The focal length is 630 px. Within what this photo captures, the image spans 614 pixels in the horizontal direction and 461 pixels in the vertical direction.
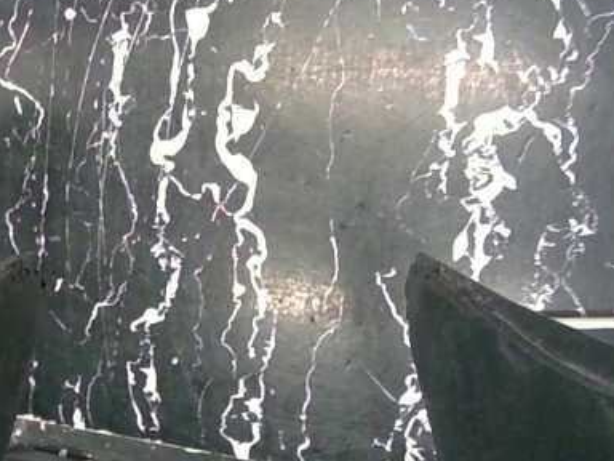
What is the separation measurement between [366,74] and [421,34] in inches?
1.39

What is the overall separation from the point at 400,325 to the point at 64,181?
21.5 cm

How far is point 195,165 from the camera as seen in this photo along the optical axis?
0.360m

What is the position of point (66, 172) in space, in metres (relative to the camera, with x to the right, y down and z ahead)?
(-0.147, -0.035, 0.368)

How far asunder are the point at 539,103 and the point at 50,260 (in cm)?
29.5

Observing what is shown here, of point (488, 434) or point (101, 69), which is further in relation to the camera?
point (101, 69)

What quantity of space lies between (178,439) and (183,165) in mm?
166

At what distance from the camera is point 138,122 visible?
0.360 m

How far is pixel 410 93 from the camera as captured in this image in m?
0.345

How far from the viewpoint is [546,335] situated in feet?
0.335

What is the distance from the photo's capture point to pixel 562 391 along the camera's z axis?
8.7 centimetres

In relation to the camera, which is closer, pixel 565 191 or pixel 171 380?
pixel 565 191

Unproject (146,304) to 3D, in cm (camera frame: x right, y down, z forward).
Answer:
(-9.7, 4.5, 37.4)

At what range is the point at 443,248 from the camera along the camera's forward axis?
13.95 inches

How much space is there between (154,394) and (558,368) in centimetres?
32.8

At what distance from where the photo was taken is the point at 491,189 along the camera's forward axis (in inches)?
13.70

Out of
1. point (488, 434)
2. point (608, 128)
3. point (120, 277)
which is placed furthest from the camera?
point (120, 277)

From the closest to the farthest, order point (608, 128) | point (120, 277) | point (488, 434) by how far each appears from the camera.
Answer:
point (488, 434) < point (608, 128) < point (120, 277)

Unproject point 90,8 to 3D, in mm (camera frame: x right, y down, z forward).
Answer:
(-129, -132, 354)

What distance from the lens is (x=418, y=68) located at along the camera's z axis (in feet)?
1.125

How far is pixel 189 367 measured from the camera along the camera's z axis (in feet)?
1.235

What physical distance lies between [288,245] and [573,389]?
0.281 m

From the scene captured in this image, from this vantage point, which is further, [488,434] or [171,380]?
[171,380]
